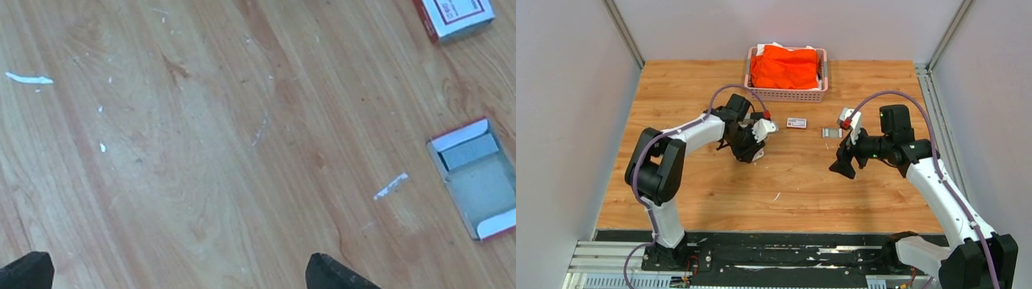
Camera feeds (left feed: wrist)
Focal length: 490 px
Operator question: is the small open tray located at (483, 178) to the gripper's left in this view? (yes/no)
no

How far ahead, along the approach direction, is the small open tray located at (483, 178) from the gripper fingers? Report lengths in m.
0.124

